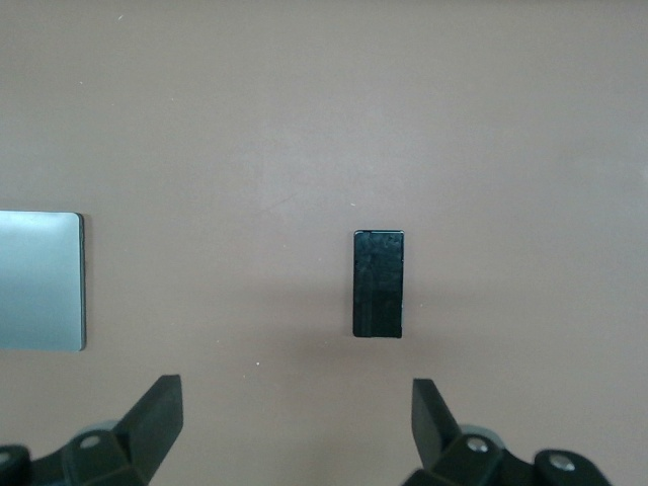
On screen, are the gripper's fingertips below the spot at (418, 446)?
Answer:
No.
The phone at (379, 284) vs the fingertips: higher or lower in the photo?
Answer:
In the photo, the phone at (379, 284) appears higher than the fingertips.
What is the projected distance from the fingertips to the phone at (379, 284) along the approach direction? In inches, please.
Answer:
16 inches along the approach axis.
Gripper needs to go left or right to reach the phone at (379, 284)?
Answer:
Right.
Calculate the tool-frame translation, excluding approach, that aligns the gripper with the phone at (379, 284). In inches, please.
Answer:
Go 4 inches to the right and 2 inches down.
